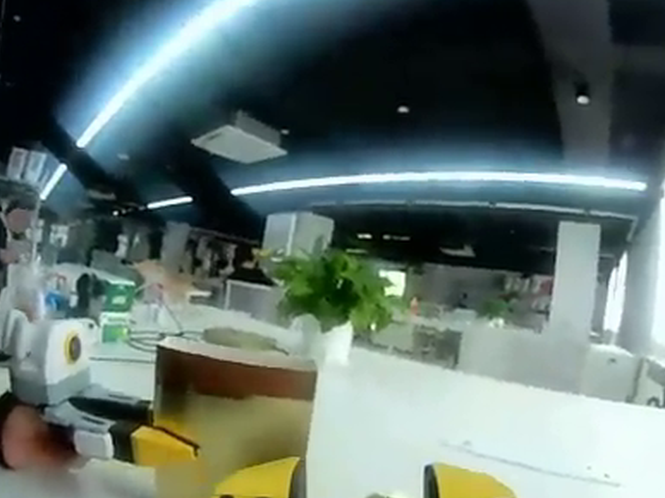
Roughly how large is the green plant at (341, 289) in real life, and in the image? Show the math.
Actual size: about 26.4 cm
Endpoints: (285, 287), (386, 292)
Apparent size = sqrt((386 - 285)^2 + (292 - 287)^2) = 101 px
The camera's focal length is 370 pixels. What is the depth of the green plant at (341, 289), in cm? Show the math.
Distance from the camera = focal length * actual size / apparent size = 370 * 26.4 / 101 = 96.7 cm
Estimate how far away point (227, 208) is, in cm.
544.7
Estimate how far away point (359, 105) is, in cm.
309.8
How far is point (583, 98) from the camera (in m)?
2.339
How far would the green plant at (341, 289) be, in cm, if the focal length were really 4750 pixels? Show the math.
Distance from the camera = focal length * actual size / apparent size = 4750 * 26.4 / 101 = 1241.6 cm
